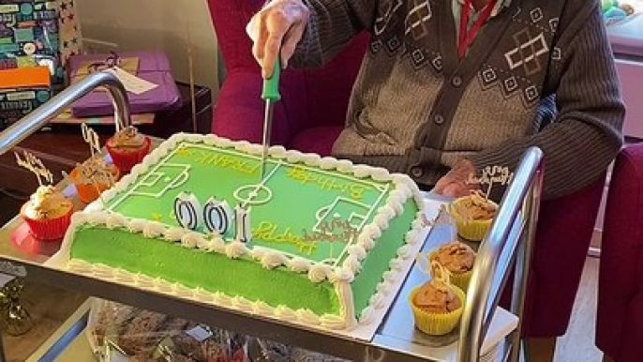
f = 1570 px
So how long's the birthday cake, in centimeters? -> 44
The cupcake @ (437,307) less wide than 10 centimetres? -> yep
